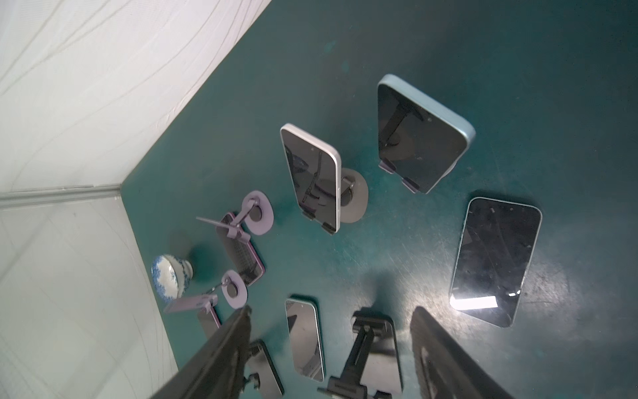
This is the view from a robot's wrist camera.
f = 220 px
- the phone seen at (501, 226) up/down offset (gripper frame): Down: 0.066 m.
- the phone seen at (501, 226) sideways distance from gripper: Right: 0.210 m.
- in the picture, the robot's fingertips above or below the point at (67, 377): Above.
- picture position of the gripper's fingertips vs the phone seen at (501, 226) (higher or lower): Lower.
